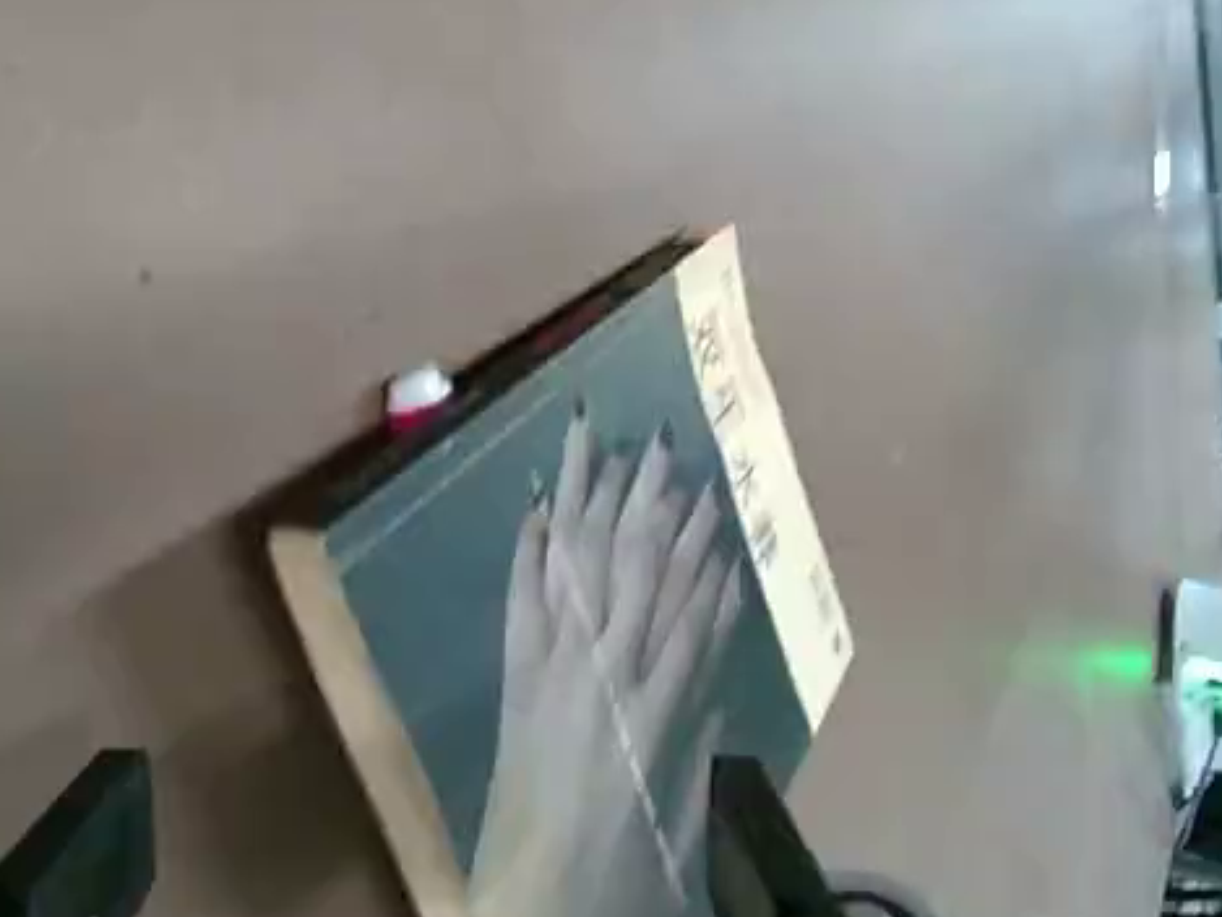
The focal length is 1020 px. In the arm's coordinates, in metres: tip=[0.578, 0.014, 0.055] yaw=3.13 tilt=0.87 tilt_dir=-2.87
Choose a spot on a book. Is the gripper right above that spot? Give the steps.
Book: pixel (564, 595)
Going straight down, the gripper lands at: (227, 728)
Error right in the picture ≈ 0.067 m
Error up in the picture ≈ 0.024 m
Picture right, in the arm's axes = (cos(yaw), sin(yaw)) = (cos(3.13), sin(3.13)) = (-1.000, 0.012)
Picture up, in the arm's axes = (-sin(yaw), cos(yaw)) = (-0.012, -1.000)
Move = error right · picture right + error up · picture up = 0.067 · (-1.000, 0.012) + 0.024 · (-0.012, -1.000) = (-0.067, -0.023) m
New position = tip + move = (0.578, 0.014) + (-0.067, -0.023) = (0.511, -0.009) m
Distance to move = √((-0.067)² + (-0.023)²) = 0.071 m
Lined up (within 0.02 m)? 0.071 ≥ 0.02, so no
